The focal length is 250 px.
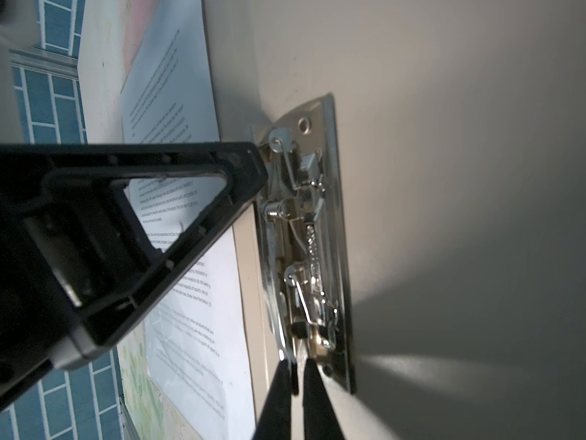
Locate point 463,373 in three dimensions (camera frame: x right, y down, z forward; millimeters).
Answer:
(45, 38, 63)

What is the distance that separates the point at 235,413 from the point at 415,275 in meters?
0.148

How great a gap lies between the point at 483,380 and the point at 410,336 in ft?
0.060

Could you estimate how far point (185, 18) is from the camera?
15.3cm

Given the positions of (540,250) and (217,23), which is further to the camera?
(217,23)

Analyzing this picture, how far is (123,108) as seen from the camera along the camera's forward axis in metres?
0.286

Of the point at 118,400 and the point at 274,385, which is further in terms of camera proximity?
the point at 118,400

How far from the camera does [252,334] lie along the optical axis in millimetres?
131

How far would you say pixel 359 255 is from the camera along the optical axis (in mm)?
81

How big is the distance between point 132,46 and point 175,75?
0.119 meters

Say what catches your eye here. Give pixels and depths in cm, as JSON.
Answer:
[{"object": "text sheet", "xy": [180, 114], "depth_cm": 16.8}, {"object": "metal clip", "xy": [302, 228], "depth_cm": 9.4}]

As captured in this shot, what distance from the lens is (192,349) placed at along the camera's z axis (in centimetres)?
19.3

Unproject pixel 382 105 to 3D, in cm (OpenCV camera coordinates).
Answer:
(2.5, -3.0, 7.0)

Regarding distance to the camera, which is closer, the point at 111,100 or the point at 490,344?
the point at 490,344

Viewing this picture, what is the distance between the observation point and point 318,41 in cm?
8.3

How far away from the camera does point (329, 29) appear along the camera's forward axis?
0.080 m

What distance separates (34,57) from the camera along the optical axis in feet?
1.765

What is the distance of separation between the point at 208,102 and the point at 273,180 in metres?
0.074
